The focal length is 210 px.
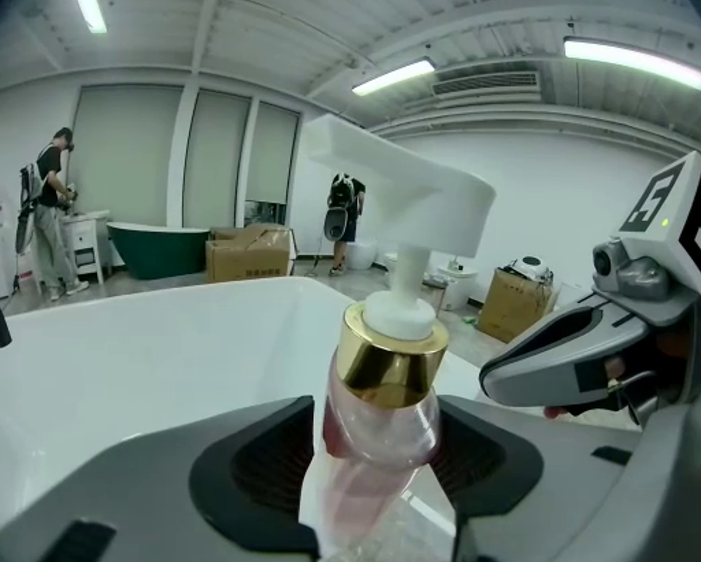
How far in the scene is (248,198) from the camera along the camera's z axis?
3085 mm

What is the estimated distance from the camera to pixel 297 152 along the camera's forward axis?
3206mm

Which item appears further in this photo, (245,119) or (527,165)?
(245,119)

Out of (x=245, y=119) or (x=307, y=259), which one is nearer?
(x=245, y=119)

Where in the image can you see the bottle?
(379,413)

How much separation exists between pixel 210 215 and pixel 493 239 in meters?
4.131

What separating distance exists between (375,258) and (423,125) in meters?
2.498

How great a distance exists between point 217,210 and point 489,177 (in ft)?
13.078

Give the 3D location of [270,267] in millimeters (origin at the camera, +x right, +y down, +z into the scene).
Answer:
(-814, -136, 2061)

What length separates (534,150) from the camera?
180.7 centimetres

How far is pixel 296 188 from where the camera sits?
342.0cm

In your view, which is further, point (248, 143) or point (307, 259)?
point (307, 259)

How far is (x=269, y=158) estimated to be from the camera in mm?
3050

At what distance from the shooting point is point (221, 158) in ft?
8.695

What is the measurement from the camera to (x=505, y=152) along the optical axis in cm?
209.4

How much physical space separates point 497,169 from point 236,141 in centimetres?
378.6

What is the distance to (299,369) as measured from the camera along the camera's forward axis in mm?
740

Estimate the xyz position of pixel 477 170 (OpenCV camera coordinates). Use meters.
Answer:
(1.758, -1.602, 2.448)
